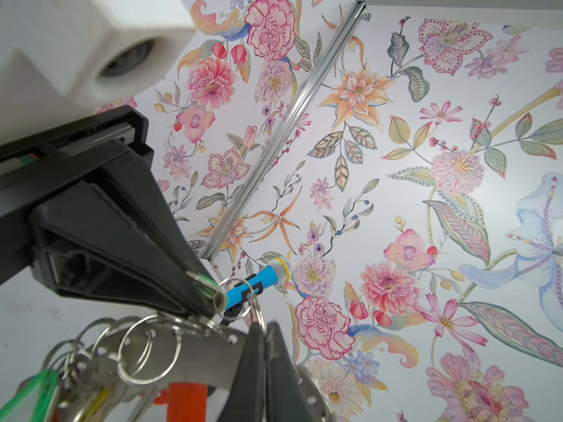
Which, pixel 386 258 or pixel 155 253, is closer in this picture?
pixel 155 253

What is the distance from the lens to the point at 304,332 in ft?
2.161

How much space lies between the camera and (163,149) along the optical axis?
23.83 inches

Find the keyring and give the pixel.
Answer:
[179, 347]

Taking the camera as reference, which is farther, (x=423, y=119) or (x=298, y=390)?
(x=423, y=119)

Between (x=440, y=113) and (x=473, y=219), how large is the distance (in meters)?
0.250

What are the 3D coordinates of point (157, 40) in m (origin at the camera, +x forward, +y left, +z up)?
(0.060, 0.034, 0.043)

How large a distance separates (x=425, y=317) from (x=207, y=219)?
0.663m

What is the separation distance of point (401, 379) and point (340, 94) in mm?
719

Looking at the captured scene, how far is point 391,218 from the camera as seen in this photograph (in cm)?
60.8

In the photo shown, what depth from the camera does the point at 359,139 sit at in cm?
69.1

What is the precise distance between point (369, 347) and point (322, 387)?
0.497 feet

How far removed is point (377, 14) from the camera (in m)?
0.743

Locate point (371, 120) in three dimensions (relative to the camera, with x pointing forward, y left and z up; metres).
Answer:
(0.684, -0.253, 0.244)

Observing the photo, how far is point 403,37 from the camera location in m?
0.683

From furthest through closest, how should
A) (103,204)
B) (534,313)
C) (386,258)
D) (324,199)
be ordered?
(324,199)
(386,258)
(534,313)
(103,204)

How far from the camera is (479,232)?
0.516 meters

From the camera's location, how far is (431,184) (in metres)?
0.576
